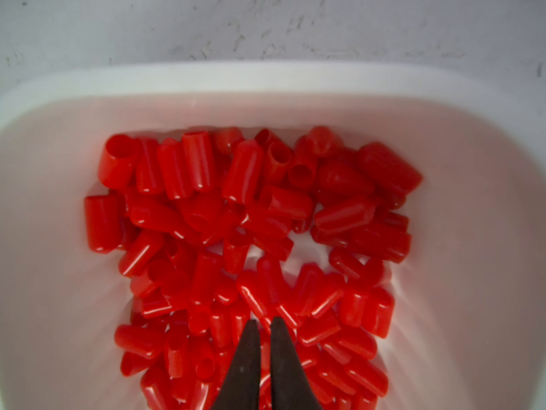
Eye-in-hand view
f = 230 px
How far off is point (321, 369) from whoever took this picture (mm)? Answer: 130 millimetres
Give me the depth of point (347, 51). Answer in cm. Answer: 10.4 centimetres
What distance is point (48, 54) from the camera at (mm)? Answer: 107 millimetres
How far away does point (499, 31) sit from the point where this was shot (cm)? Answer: 10.1 centimetres
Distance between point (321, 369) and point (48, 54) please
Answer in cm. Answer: 20.9 centimetres
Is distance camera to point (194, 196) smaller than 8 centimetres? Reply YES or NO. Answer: NO
